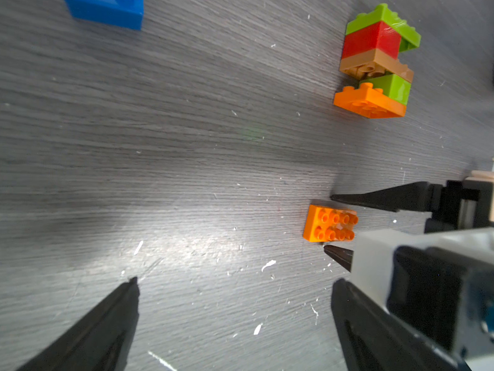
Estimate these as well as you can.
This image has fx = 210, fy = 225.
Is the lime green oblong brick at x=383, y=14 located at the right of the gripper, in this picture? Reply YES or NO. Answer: YES
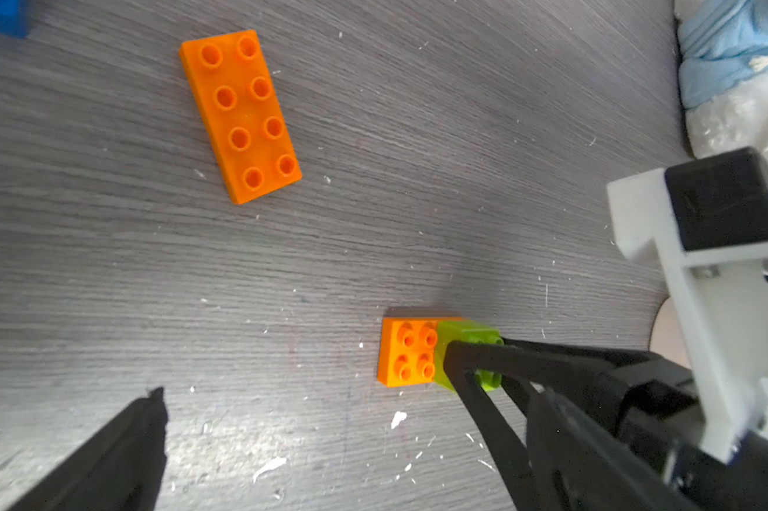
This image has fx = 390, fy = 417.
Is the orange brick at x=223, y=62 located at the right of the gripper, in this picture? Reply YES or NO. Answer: NO
